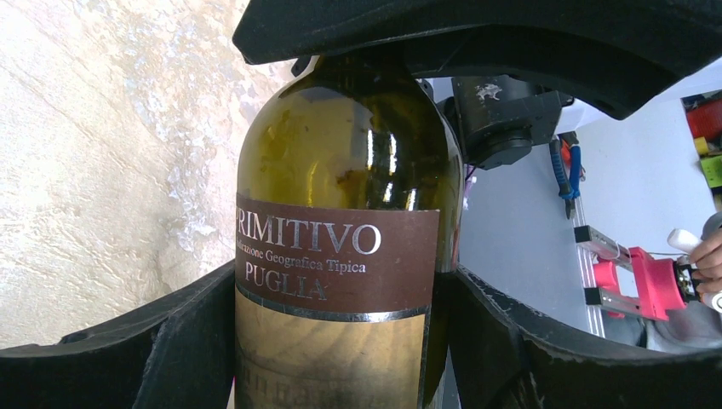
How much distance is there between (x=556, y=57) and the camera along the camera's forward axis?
110mm

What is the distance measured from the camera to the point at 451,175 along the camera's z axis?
0.337ft

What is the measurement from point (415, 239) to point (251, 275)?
0.148 ft

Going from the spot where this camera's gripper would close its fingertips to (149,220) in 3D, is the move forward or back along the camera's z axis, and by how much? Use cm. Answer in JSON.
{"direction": "forward", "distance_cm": 5.5}

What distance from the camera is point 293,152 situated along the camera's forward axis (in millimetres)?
92

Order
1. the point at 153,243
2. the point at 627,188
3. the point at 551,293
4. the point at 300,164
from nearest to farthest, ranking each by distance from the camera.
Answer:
1. the point at 300,164
2. the point at 153,243
3. the point at 551,293
4. the point at 627,188

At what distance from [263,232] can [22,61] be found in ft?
0.604

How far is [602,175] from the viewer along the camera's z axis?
82.65 inches

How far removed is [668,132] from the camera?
1.984m

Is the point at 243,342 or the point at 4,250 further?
the point at 4,250

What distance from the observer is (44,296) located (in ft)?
0.543

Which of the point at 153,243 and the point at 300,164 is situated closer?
the point at 300,164

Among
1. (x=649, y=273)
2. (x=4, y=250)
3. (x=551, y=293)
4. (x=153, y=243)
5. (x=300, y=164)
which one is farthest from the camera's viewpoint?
(x=649, y=273)

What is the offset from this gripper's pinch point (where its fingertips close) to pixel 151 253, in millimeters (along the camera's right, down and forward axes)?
(-110, 2, 52)

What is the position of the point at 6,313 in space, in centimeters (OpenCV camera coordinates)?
(-15.4, 4.6, 15.6)

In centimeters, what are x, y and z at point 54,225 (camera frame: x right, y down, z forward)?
(-14.9, 0.9, 17.4)

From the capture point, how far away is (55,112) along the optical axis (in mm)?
184

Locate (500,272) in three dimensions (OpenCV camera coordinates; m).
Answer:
(0.165, 0.081, 0.451)

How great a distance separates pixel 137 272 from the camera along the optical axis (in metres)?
0.193

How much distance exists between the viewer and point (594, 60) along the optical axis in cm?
10.6

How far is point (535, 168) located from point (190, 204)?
1.814 ft

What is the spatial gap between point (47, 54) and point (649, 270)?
1.009 metres

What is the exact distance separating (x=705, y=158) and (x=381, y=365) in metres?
2.525

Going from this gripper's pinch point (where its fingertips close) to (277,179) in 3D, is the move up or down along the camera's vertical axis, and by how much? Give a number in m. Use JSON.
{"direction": "up", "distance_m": 0.031}

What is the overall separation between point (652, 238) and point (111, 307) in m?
2.354

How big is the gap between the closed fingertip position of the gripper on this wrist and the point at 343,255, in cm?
6.0

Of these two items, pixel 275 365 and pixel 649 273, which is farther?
pixel 649 273
